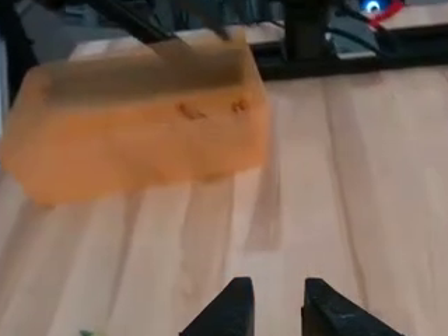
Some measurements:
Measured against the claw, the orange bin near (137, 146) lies left.
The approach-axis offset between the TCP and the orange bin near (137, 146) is 31.4 cm.
